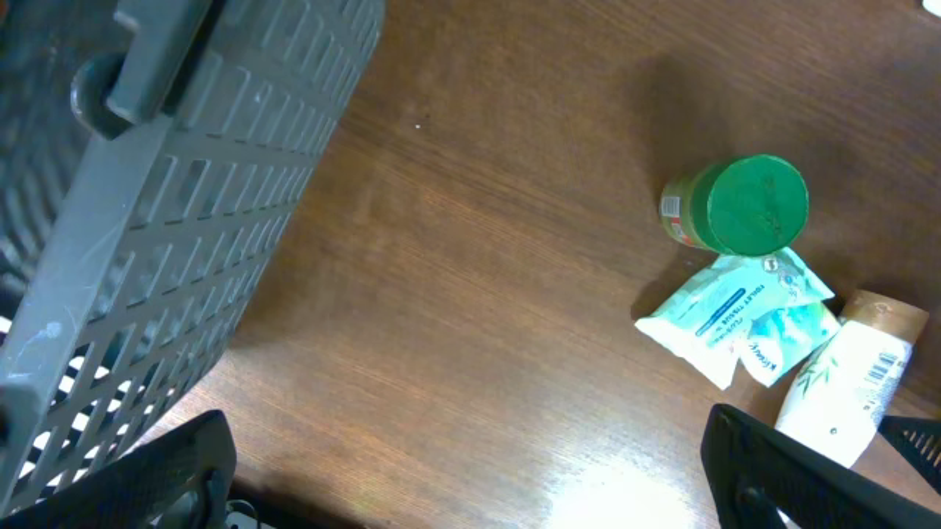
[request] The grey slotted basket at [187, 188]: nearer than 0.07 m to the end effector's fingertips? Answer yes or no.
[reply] no
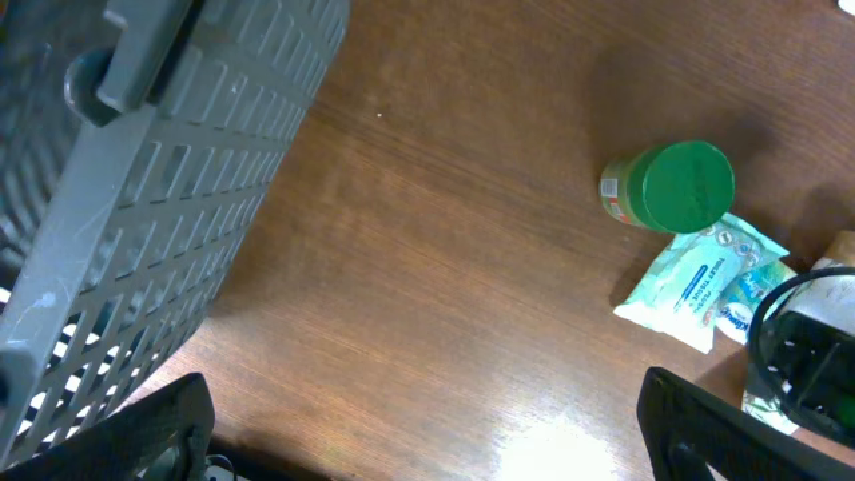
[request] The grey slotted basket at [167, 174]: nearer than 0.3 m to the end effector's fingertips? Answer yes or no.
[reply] yes
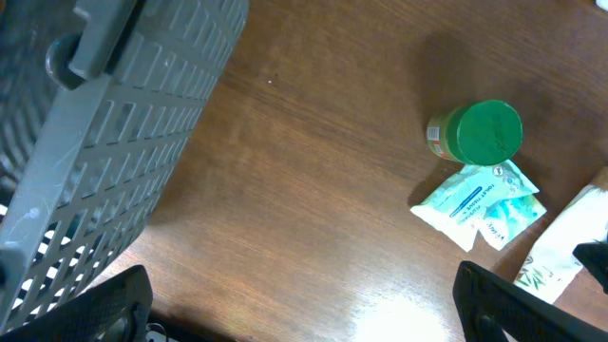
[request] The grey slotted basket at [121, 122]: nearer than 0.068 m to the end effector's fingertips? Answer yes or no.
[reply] no
